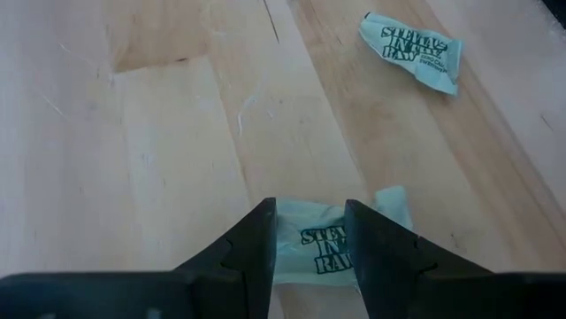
### What depth does the camera see the point at x=217, y=277 at?
A) 4.2 cm B) 7.0 cm
A) 4.2 cm

### Please tell me the depth of the point at x=87, y=75 as seen from the camera.
A) 6.2 cm B) 3.1 cm C) 1.6 cm D) 12.3 cm
D) 12.3 cm

### Tell me the distance from the viewpoint to the point at x=3, y=141.
A) 11.1 cm B) 18.1 cm
A) 11.1 cm

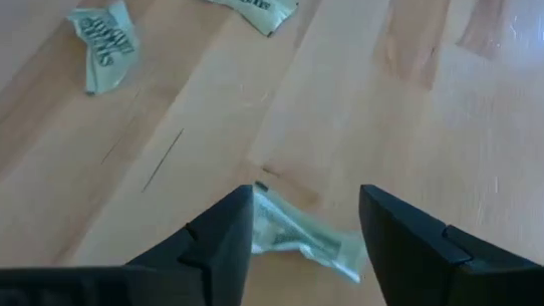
### What depth does the camera see the point at x=410, y=9 at?
A) 42.9 cm B) 81.4 cm C) 22.6 cm
C) 22.6 cm

### Please tell me the depth of the point at x=37, y=54 as seen from the camera.
A) 73.3 cm B) 35.2 cm C) 16.9 cm
C) 16.9 cm

### Tell me the distance from the viewpoint to the point at x=56, y=197.
A) 14.4 cm B) 9.4 cm
A) 14.4 cm

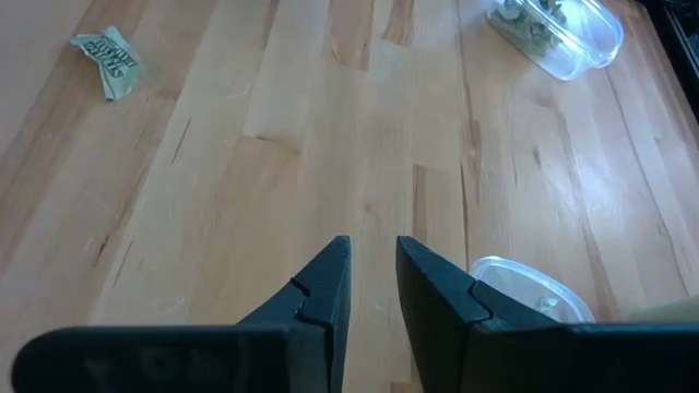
### What depth does the camera see the point at x=514, y=178 at?
A) 50.5 cm B) 11.5 cm C) 18.9 cm D) 30.9 cm
D) 30.9 cm

### Please tell me the depth of the point at x=30, y=281 as seen from the camera.
A) 17.5 cm B) 48.2 cm C) 29.0 cm
A) 17.5 cm

### Tell me the distance from the viewpoint to the point at x=668, y=235.
A) 20.3 cm B) 34.0 cm C) 57.1 cm
B) 34.0 cm

